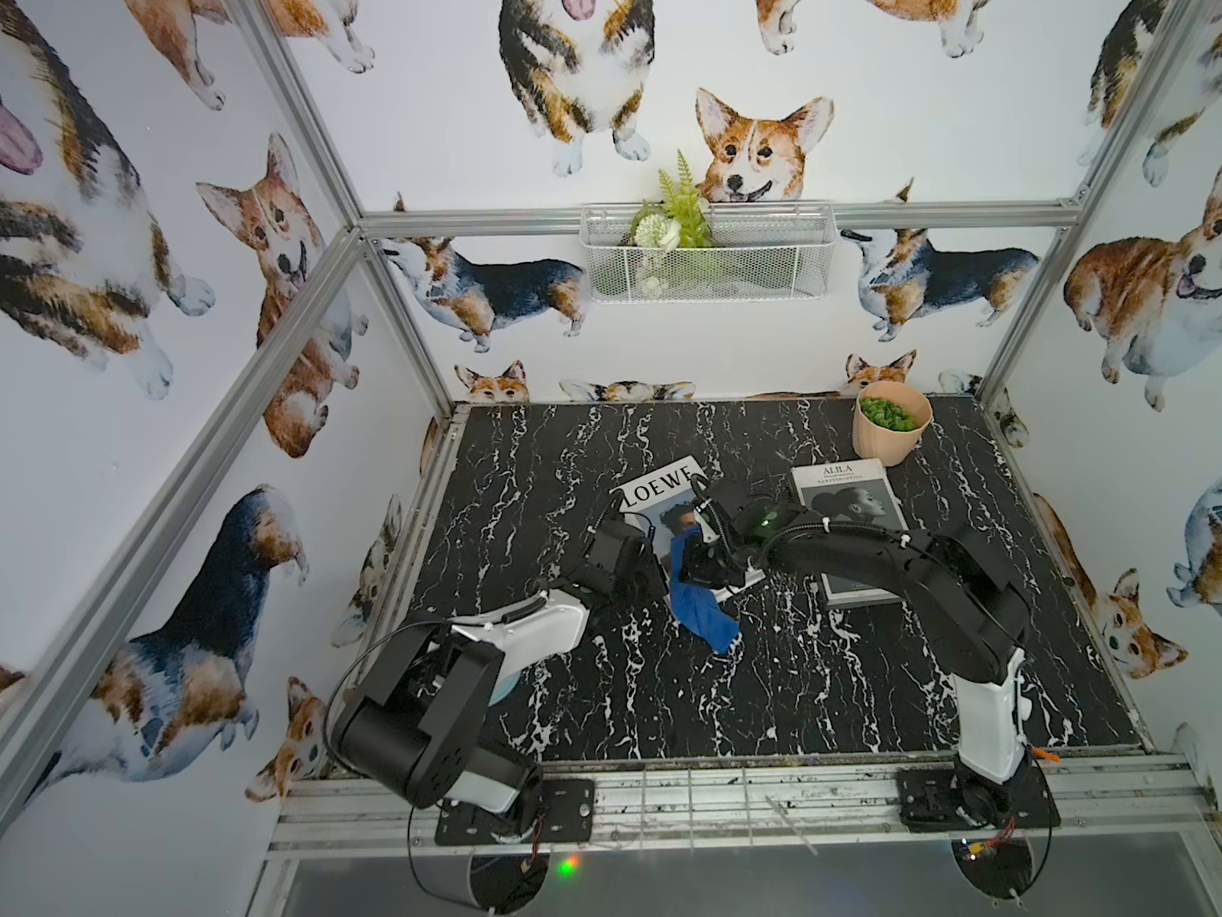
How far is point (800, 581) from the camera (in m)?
0.971
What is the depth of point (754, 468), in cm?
112.7
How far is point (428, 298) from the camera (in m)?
1.067
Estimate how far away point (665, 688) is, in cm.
85.7
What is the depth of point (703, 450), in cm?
116.1
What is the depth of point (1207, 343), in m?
0.751
